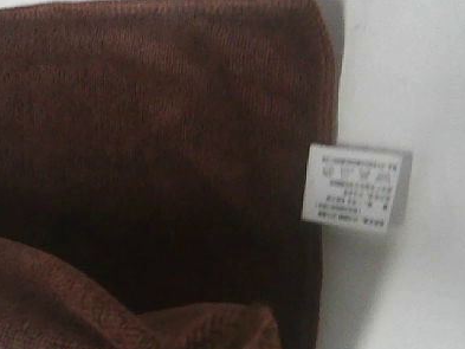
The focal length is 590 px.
Would the small white tag located at (355, 186) get closer to the centre if the camera's view shifted right? yes
Were the small white tag located at (355, 186) exchanged with an item placed at the very middle of the picture, in which direction, left or right, would the small white tag located at (355, 186) be carried? left
Which way should the gripper drift, left or right, to bump into the towel located at (71, 153)? left
